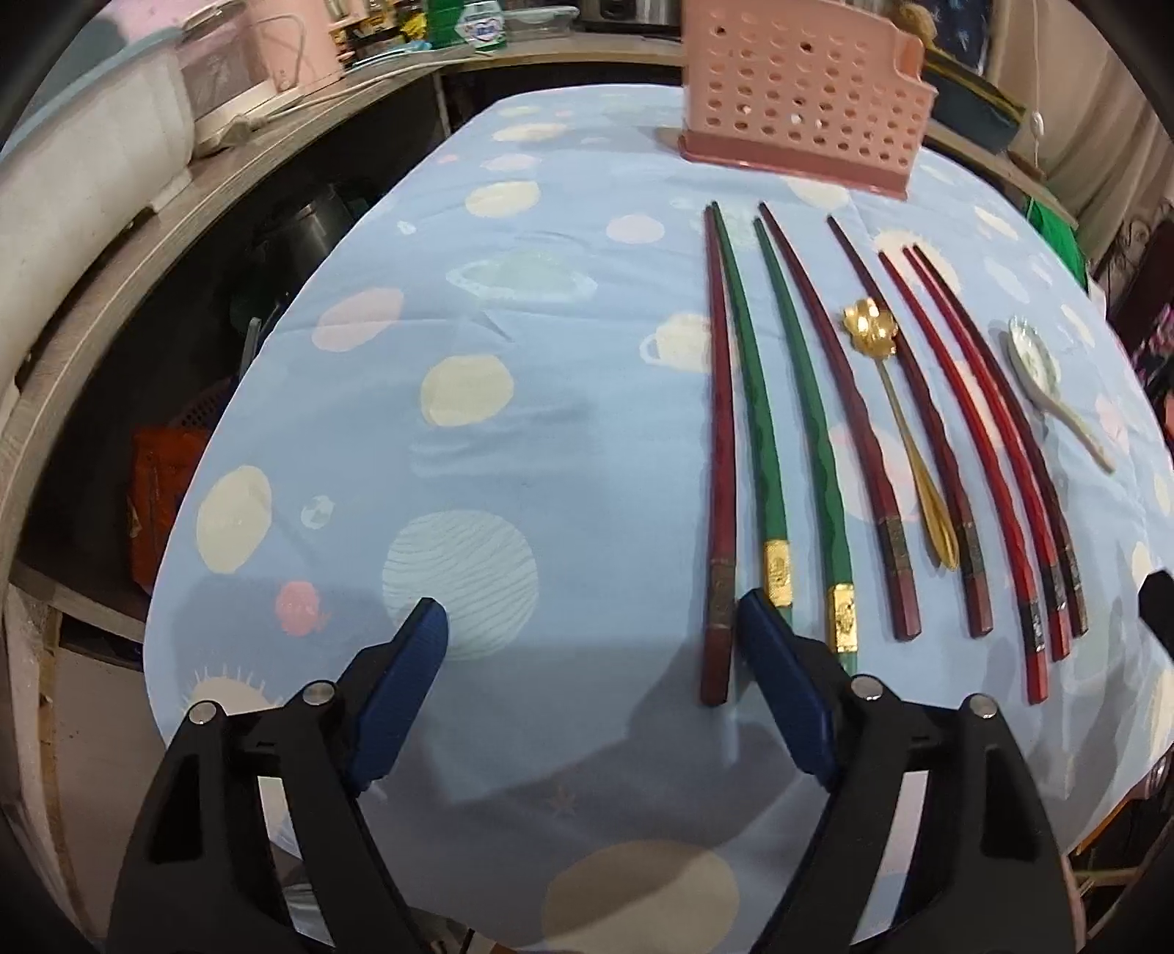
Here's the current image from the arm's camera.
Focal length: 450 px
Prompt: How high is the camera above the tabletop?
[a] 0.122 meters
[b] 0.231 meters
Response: a

